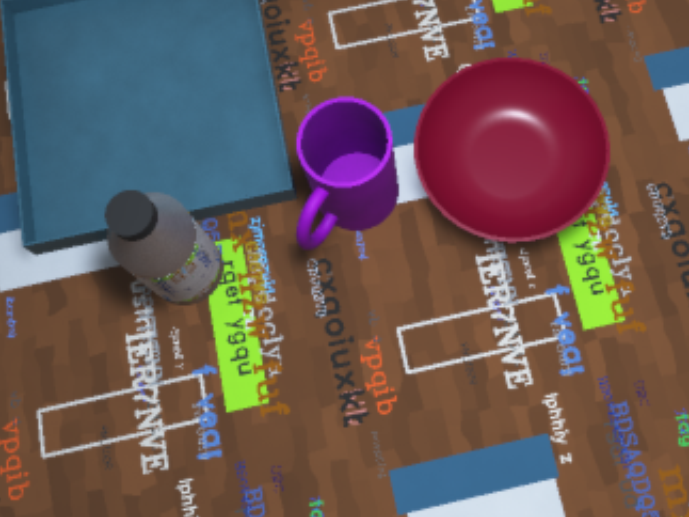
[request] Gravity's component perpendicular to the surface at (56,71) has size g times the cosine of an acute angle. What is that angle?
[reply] about 0 deg
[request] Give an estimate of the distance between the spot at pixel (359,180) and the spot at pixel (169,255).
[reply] about 0.13 m
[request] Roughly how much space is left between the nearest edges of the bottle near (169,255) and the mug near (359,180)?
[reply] about 0.06 m
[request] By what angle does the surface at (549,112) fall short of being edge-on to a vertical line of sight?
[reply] about 54 deg
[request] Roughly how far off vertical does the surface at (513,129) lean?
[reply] about 90 deg
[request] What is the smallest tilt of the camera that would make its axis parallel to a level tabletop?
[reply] about 75 deg
